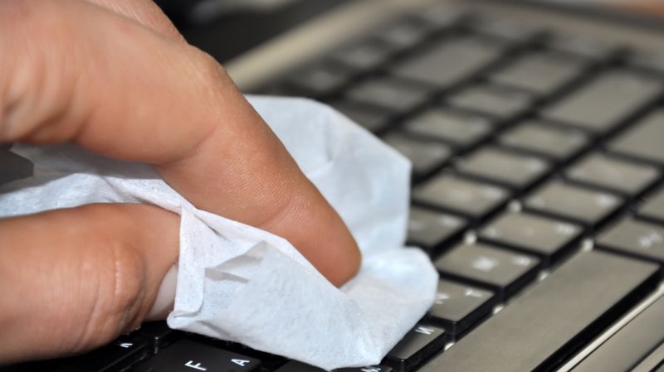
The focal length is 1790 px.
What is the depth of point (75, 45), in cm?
24.5
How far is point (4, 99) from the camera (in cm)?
24.0
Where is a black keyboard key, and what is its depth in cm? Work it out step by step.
Pixel: (449, 60)
Edge pixels: (394, 74), (502, 47)
Size in pixels = sqrt((502 - 394)^2 + (74 - 47)^2) = 111 px
Actual size ≈ 2.4 cm
Distance = focal length * actual size / size in pixels = 1790 * 2.4 / 111 = 38.7 cm
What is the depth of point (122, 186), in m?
0.269
